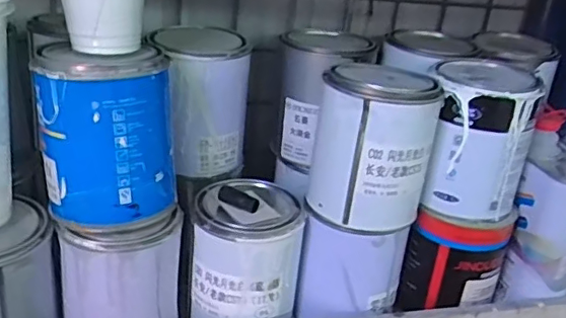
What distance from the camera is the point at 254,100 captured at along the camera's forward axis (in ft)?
2.407

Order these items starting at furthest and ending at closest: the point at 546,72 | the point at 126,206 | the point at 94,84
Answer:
1. the point at 546,72
2. the point at 126,206
3. the point at 94,84

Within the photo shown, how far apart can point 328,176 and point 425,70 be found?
0.476ft

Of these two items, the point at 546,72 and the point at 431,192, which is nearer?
the point at 431,192

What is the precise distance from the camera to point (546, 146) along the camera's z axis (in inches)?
23.15

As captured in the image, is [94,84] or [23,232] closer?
[94,84]

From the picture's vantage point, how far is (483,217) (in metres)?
0.548

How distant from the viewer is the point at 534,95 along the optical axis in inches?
19.53

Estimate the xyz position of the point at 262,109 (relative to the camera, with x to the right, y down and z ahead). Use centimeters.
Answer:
(-2.6, -6.2, 73.3)

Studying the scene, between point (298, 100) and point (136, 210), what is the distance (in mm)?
224

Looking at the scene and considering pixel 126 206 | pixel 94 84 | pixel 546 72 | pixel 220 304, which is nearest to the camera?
pixel 94 84

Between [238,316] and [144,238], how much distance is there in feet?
0.394

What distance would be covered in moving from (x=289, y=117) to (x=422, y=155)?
171mm

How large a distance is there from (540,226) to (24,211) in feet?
1.574

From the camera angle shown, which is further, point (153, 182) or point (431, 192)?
point (431, 192)

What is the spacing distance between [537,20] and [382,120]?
36.4cm

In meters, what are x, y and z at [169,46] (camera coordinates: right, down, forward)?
(-0.107, -0.107, 0.549)

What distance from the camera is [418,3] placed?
0.701m

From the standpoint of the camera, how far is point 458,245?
566 mm

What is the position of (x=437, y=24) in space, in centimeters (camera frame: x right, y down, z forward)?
(19.0, -16.5, 71.6)

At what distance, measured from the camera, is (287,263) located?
1.766 feet

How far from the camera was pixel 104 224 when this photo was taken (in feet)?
1.557

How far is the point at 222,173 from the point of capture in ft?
1.976
